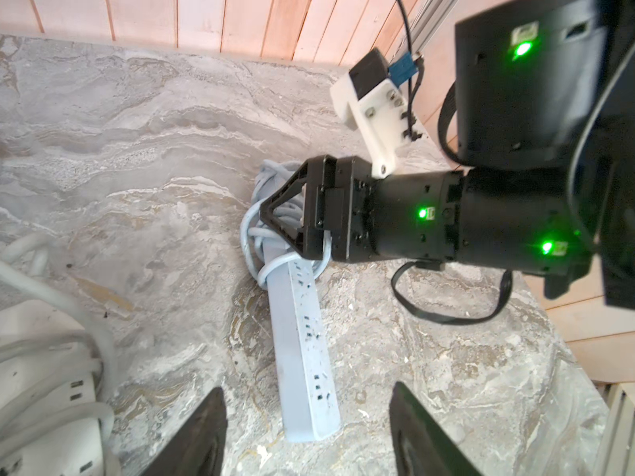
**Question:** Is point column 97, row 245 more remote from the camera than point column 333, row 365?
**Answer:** nope

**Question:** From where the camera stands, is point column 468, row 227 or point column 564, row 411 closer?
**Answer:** point column 468, row 227

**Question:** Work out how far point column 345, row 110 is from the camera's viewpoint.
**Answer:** 19.8cm

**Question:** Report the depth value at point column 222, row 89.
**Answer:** 35.3cm

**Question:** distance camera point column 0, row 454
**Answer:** 11.2cm

